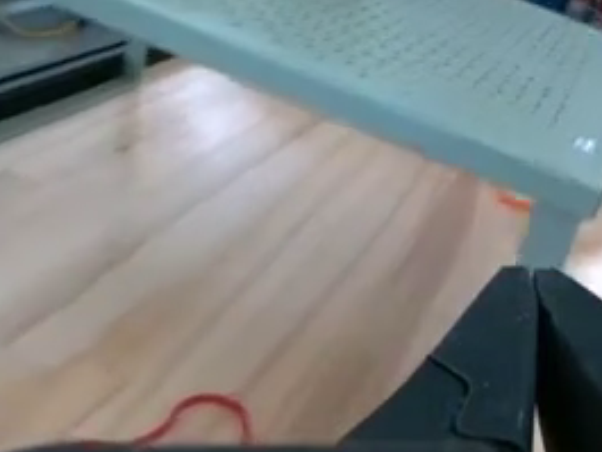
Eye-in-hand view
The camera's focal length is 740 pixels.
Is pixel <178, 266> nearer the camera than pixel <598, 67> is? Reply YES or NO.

NO

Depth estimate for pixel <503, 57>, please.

308mm

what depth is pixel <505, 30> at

351mm

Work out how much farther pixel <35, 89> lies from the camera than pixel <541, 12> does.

88mm

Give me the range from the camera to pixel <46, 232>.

402mm

